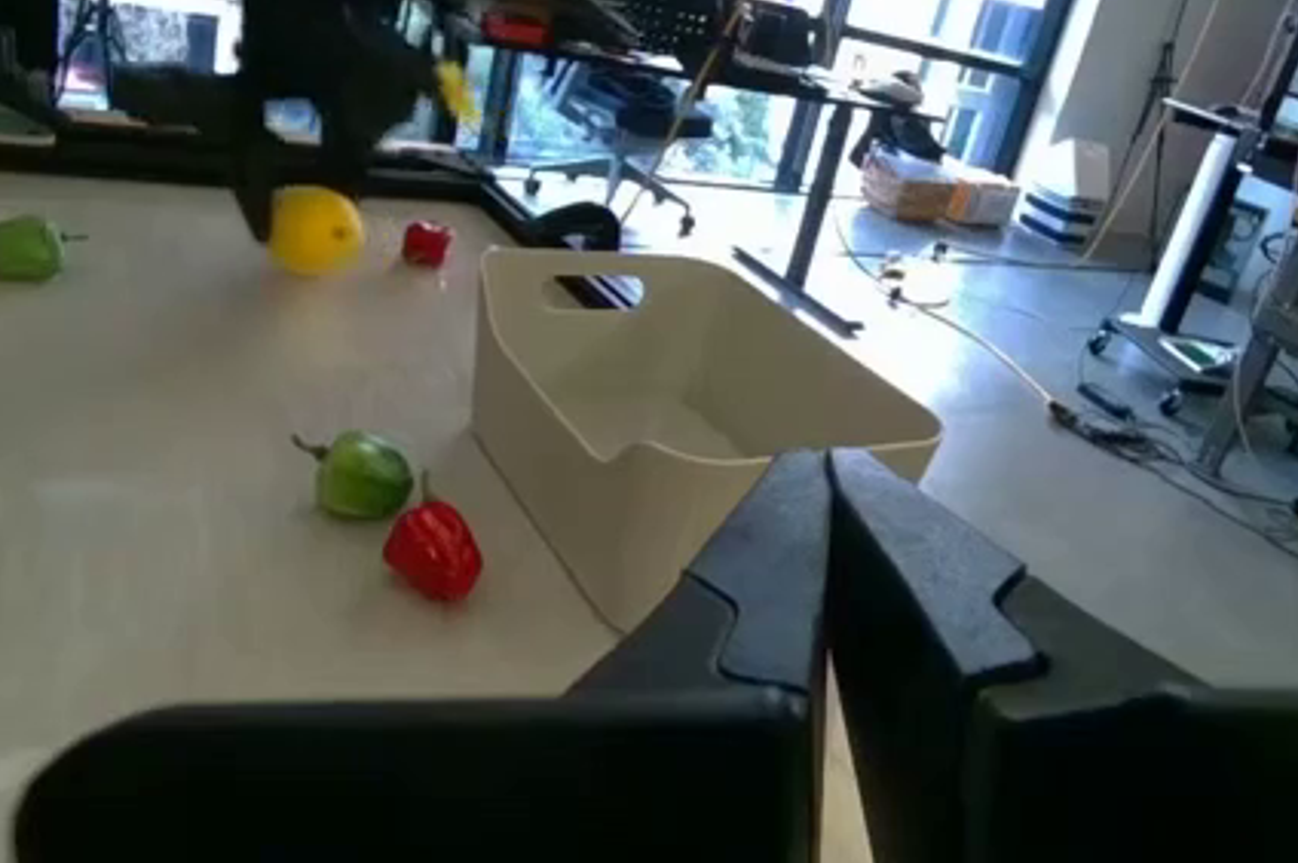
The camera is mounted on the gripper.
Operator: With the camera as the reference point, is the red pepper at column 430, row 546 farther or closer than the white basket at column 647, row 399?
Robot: closer
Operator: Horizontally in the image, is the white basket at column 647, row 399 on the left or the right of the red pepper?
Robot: right
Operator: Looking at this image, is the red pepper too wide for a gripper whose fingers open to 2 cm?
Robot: yes
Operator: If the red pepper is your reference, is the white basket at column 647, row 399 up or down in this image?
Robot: up
